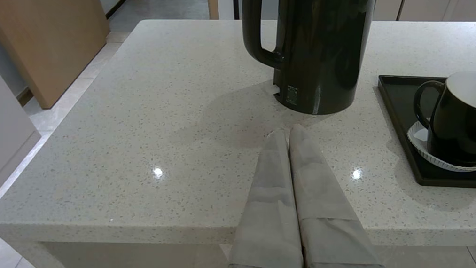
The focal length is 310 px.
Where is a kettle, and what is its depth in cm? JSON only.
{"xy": [320, 44], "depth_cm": 41.2}
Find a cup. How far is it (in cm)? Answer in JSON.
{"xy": [475, 114], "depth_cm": 32.7}
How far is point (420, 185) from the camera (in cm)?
38.2
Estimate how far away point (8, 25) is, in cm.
169.4
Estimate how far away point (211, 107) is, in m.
0.500
